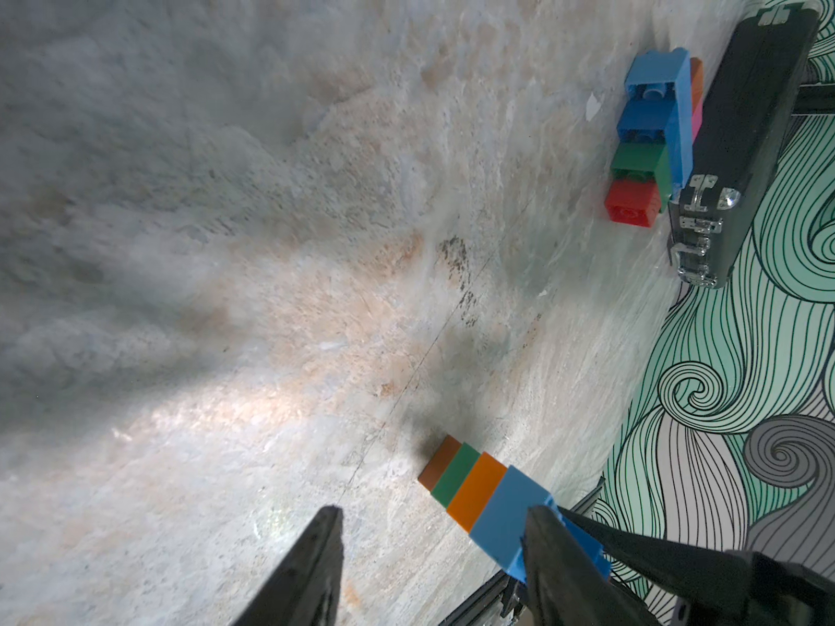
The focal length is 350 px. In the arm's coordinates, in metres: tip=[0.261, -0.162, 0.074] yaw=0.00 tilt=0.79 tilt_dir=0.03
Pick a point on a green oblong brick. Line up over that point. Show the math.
Green oblong brick: at (462, 461)
Where the gripper would land: (312, 402)
Gap right in the image ~ 0.068 m
Gap up in the image ~ -0.065 m
Image right, in the arm's axes = (cos(yaw), sin(yaw)) = (cos(0.00), sin(0.00)) = (1.000, 0.000)
Image up, in the arm's axes = (-sin(yaw), cos(yaw)) = (0.000, 1.000)
Move = gap right * image right + gap up * image up = 0.068 * (1.000, 0.000) + (-0.065) * (0.000, 1.000) = (0.068, -0.065) m
Goal = tip + move = (0.261, -0.162) + (0.068, -0.065) = (0.329, -0.227) m
Length of the move = sqrt(0.068**2 + (-0.065)**2) = 0.094 m
Lined up to begin with (within 0.02 m)? 0.094 >= 0.02, so no
